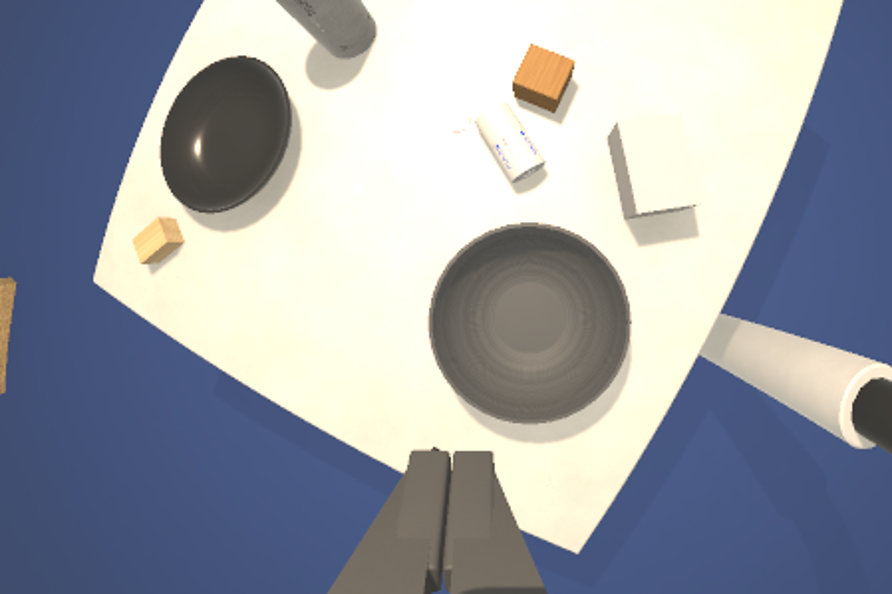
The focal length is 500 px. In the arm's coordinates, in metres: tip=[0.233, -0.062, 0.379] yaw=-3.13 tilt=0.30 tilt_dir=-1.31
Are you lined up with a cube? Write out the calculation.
Cube: at (543, 78)
Where the gripper would land: (509, 318)
Offset right in the image ~ 0.029 m
Offset up in the image ~ 0.198 m
Image right, in the arm's axes = (cos(yaw), sin(yaw)) = (cos(-3.13), sin(-3.13)) = (-1.000, -0.012)
Image up, in the arm's axes = (-sin(yaw), cos(yaw)) = (0.012, -1.000)
Move = offset right * image right + offset up * image up = 0.029 * (-1.000, -0.012) + 0.198 * (0.012, -1.000) = (-0.027, -0.198) m
Goal = tip + move = (0.233, -0.062) + (-0.027, -0.198) = (0.206, -0.260) m
Distance to move = sqrt((-0.027)**2 + (-0.198)**2) = 0.200 m
Lined up (within 0.02 m)? 0.200 >= 0.02, so no
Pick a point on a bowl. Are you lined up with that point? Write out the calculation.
Bowl: at (529, 322)
Where the gripper would land: (509, 318)
Offset right in the image ~ 0.017 m
Offset up in the image ~ -0.004 m
Image right, in the arm's axes = (cos(yaw), sin(yaw)) = (cos(-3.13), sin(-3.13)) = (-1.000, -0.012)
Image up, in the arm's axes = (-sin(yaw), cos(yaw)) = (0.012, -1.000)
Move = offset right * image right + offset up * image up = 0.017 * (-1.000, -0.012) + (-0.004) * (0.012, -1.000) = (-0.017, 0.004) m
Goal = tip + move = (0.233, -0.062) + (-0.017, 0.004) = (0.216, -0.058) m
Distance to move = sqrt((-0.017)**2 + 0.004**2) = 0.017 m
Lined up (within 0.02 m)? 0.017 < 0.02, so yes
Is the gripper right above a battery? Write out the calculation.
Battery: at (509, 142)
Where the gripper would land: (509, 318)
Offset right in the image ~ 0.002 m
Offset up in the image ~ 0.145 m
Image right, in the arm's axes = (cos(yaw), sin(yaw)) = (cos(-3.13), sin(-3.13)) = (-1.000, -0.012)
Image up, in the arm's axes = (-sin(yaw), cos(yaw)) = (0.012, -1.000)
Move = offset right * image right + offset up * image up = 0.002 * (-1.000, -0.012) + 0.145 * (0.012, -1.000) = (0.000, -0.145) m
Goal = tip + move = (0.233, -0.062) + (0.000, -0.145) = (0.233, -0.207) m
Distance to move = sqrt(0.000**2 + (-0.145)**2) = 0.145 m
Lined up (within 0.02 m)? 0.145 >= 0.02, so no
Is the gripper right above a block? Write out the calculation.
Block: at (652, 165)
Where the gripper would land: (509, 318)
Offset right in the image ~ 0.111 m
Offset up in the image ~ 0.123 m
Image right, in the arm's axes = (cos(yaw), sin(yaw)) = (cos(-3.13), sin(-3.13)) = (-1.000, -0.012)
Image up, in the arm's axes = (-sin(yaw), cos(yaw)) = (0.012, -1.000)
Move = offset right * image right + offset up * image up = 0.111 * (-1.000, -0.012) + 0.123 * (0.012, -1.000) = (-0.110, -0.124) m
Goal = tip + move = (0.233, -0.062) + (-0.110, -0.124) = (0.123, -0.186) m
Distance to move = sqrt((-0.110)**2 + (-0.124)**2) = 0.166 m
Lined up (within 0.02 m)? 0.166 >= 0.02, so no
